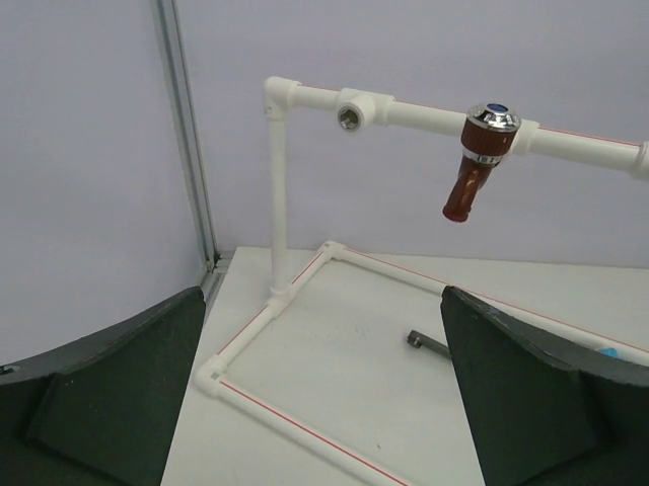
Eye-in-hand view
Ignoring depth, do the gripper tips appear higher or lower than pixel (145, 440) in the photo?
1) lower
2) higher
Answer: 2) higher
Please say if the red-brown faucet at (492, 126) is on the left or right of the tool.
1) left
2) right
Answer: 2) right
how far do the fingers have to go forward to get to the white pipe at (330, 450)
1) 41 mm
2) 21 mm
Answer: 1) 41 mm
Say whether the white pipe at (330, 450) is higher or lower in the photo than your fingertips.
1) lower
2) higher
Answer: 1) lower
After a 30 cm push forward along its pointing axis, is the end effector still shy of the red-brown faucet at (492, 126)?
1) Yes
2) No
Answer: 2) No
